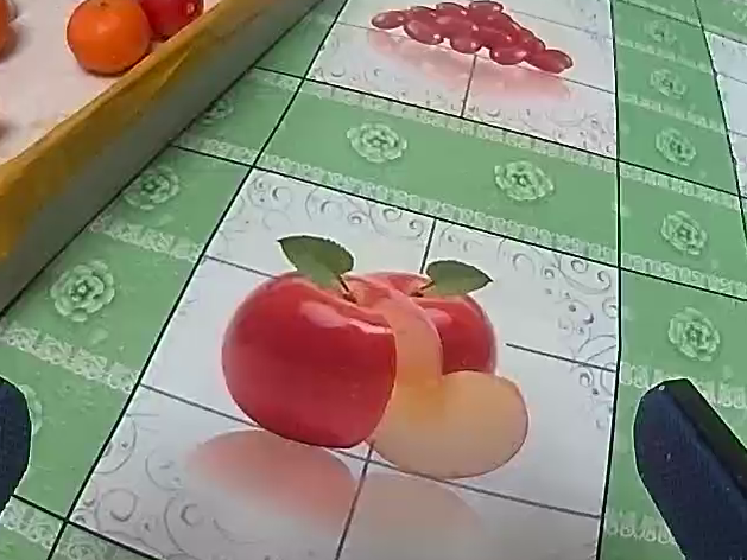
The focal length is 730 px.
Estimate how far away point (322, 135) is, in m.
0.28
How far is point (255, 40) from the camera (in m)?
0.29
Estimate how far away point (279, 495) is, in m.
0.17
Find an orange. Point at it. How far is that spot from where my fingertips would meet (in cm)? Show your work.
Where the fingertips would meet: pixel (331, 372), depth ≈ 12.9 cm
Orange: pixel (109, 35), depth ≈ 28.1 cm
Forward = object depth − fingertip depth = 28.1 − 12.9 = 15.2 cm
Right of the fingertips ≈ -8.7 cm
Down from the fingertips ≈ -9.1 cm
Distance = √(forward² + right² + down²) = √(15.2² + (-8.7)² + (-9.1)²) = 19.7 cm
